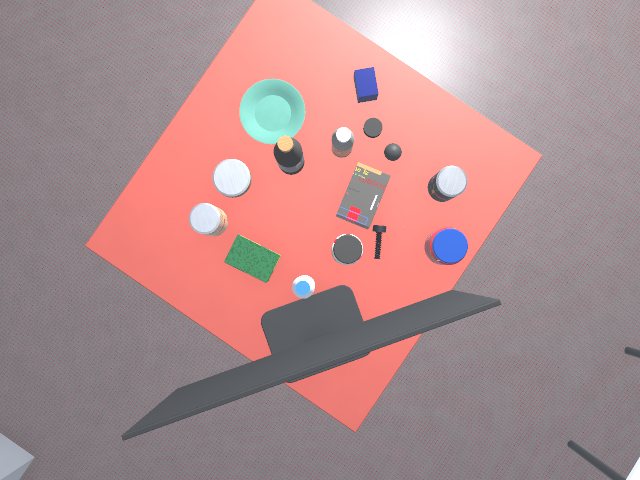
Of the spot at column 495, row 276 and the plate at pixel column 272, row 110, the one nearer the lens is the plate at pixel column 272, row 110.
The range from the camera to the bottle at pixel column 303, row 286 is 1.4 m.
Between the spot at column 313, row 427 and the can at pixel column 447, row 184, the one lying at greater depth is the spot at column 313, row 427.
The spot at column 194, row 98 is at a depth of 1.5 m.
